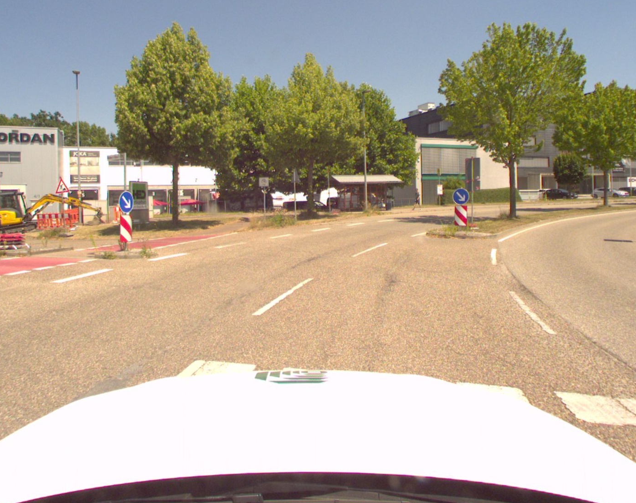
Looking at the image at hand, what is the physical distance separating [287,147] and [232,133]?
3.41 metres

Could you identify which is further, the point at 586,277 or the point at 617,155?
the point at 617,155

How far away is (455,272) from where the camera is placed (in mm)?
9638

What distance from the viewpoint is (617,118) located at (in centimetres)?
3055

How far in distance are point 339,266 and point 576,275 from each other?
15.6 ft

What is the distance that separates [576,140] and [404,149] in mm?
12972

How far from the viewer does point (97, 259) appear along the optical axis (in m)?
11.3

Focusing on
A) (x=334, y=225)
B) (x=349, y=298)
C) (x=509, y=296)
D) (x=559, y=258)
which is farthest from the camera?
(x=334, y=225)

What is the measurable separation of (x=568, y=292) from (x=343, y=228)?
509 inches

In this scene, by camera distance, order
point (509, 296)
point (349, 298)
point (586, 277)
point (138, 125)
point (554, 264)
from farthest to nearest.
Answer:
1. point (138, 125)
2. point (554, 264)
3. point (586, 277)
4. point (509, 296)
5. point (349, 298)

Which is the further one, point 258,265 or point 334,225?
point 334,225

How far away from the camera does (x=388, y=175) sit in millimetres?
35404

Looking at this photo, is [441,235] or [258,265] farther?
[441,235]

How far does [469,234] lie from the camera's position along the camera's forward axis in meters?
16.4

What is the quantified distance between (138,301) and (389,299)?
12.6 feet

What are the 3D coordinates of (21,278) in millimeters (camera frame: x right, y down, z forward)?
(-5893, 538, 8490)

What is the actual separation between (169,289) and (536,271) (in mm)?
7497

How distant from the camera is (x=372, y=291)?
768 centimetres

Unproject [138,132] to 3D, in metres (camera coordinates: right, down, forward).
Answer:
(-7.99, -5.21, 18.72)

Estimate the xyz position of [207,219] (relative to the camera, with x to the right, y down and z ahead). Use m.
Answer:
(-7.26, -2.06, 28.34)

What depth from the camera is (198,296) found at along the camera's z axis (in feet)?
22.9

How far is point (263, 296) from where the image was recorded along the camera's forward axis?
7230 millimetres

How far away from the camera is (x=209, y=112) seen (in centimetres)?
2058
